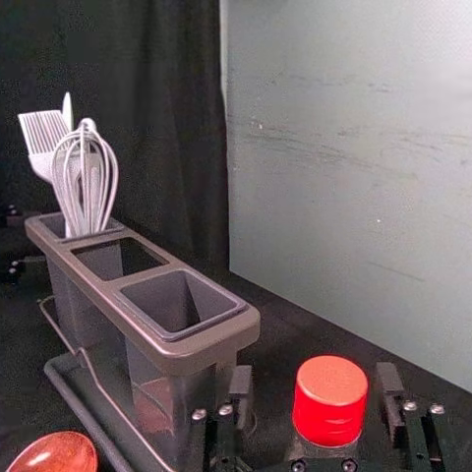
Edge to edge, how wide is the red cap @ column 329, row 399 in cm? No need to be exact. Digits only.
3
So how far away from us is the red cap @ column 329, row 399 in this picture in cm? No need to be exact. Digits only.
15
